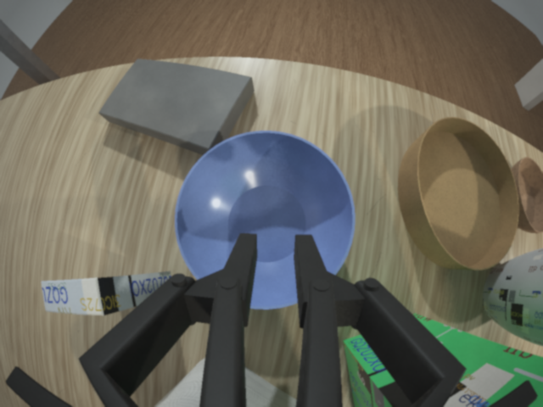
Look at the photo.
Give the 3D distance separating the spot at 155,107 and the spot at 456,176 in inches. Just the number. 10.3
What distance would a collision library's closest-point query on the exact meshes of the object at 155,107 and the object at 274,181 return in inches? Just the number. 0.7
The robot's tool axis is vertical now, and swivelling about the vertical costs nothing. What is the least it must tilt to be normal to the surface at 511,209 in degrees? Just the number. 90
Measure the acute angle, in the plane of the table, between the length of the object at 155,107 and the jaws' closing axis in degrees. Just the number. 22
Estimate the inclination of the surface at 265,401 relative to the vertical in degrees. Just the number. 0
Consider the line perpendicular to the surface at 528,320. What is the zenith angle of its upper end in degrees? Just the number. 86
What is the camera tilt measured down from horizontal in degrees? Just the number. 78
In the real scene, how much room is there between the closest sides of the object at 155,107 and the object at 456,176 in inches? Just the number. 5.3
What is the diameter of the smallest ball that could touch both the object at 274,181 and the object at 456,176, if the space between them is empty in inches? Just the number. 2.0
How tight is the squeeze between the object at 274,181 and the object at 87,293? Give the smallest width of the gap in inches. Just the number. 1.2
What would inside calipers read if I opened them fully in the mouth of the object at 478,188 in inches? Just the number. 4.7
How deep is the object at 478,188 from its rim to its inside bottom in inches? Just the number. 1.0
